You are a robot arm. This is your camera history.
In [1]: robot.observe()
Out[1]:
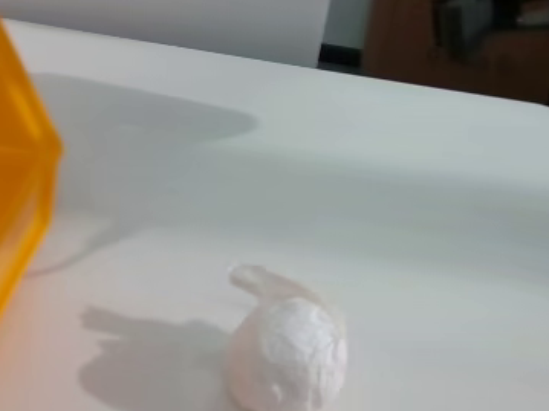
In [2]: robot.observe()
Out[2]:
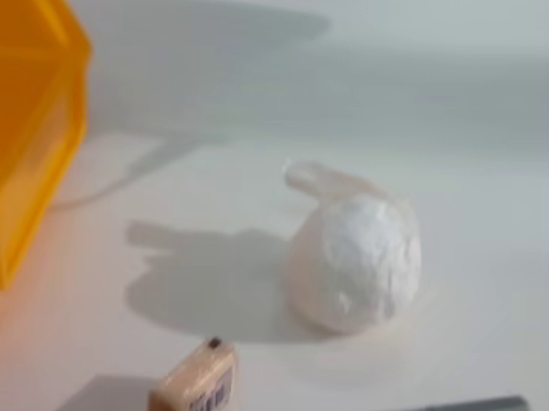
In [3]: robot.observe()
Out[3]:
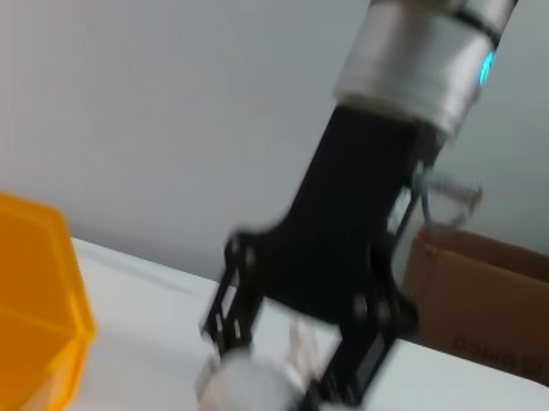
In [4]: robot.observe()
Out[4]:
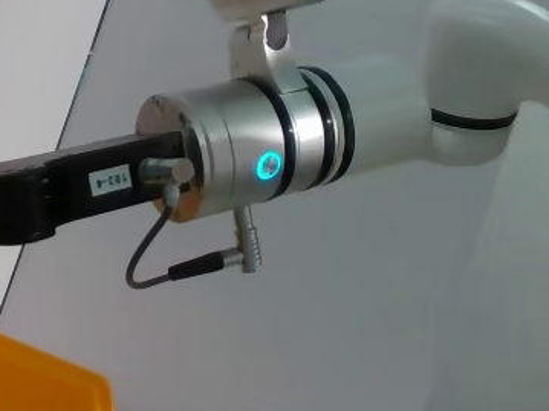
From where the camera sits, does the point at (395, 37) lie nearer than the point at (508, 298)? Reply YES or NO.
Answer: YES
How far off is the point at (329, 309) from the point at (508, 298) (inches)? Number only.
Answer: 78.7
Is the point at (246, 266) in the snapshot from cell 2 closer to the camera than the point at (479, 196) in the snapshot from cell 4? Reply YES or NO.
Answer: YES
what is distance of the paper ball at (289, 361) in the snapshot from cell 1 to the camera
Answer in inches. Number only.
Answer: 14.4
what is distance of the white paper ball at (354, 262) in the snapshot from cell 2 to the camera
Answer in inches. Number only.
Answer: 12.9
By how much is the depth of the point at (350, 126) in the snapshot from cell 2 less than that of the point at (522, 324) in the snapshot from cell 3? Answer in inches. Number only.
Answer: 86.2
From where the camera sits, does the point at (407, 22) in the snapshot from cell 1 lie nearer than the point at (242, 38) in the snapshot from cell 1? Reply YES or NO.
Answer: NO
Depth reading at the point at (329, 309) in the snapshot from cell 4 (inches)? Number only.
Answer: 33.4
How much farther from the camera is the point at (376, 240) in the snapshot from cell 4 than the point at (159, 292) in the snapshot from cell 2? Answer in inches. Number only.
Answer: 19.5
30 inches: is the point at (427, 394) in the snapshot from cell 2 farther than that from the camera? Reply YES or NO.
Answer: NO
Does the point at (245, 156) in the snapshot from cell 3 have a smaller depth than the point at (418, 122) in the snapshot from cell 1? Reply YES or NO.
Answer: NO
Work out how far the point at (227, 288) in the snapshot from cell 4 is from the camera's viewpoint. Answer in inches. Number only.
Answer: 34.0
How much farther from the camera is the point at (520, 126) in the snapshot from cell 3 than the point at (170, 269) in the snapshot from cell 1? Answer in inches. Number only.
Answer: 91.2
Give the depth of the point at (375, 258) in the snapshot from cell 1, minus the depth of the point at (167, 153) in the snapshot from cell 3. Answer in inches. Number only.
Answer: -13.4
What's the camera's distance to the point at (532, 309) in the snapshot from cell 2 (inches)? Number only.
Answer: 14.4
